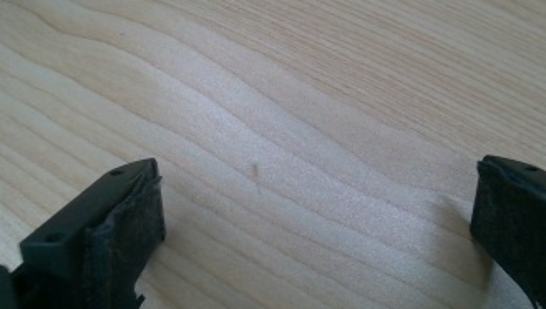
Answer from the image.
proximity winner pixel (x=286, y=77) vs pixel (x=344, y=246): Pixel (x=344, y=246).
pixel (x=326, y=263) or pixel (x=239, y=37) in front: Pixel (x=326, y=263).
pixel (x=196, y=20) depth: 14.0 centimetres.
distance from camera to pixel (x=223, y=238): 10.2 centimetres.
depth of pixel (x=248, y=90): 12.5 centimetres.
